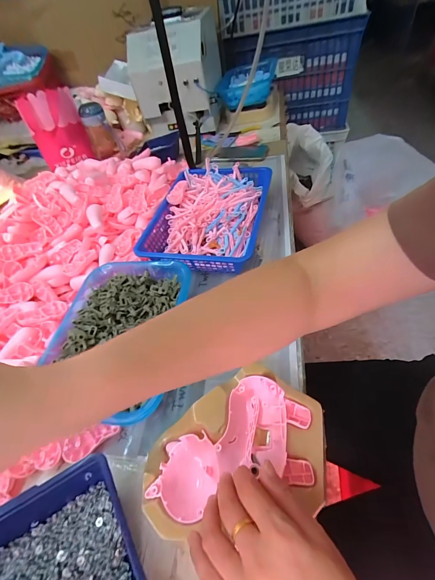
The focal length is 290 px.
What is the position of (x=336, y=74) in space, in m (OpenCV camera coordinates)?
(0.491, -0.888, 1.173)

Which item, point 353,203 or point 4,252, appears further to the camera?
point 353,203

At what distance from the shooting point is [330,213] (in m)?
1.25

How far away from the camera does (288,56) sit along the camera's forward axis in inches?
42.09

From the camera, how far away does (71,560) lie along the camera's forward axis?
27.8 cm

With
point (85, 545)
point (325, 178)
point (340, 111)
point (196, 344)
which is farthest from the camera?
point (340, 111)

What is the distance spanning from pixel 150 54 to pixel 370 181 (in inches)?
36.96

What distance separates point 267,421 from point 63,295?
1.332ft

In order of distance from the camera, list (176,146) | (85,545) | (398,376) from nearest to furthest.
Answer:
(85,545) → (398,376) → (176,146)

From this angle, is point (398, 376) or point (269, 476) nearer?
point (269, 476)

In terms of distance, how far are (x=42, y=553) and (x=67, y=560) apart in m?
0.03

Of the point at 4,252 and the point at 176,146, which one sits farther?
the point at 176,146

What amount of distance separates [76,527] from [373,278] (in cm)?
37.6

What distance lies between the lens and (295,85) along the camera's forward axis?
1.21m

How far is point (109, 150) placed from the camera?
33.14 inches

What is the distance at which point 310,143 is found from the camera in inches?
48.51

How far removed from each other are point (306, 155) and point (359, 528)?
1.30 metres

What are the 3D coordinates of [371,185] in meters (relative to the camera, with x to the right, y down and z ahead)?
(0.643, -0.434, 1.190)

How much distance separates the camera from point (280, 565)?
0.606ft

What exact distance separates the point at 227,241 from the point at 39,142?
2.015 feet

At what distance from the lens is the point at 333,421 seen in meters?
0.50

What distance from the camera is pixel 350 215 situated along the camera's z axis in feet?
4.18

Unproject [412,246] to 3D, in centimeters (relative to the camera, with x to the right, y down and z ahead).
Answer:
(13.9, -3.1, 20.4)
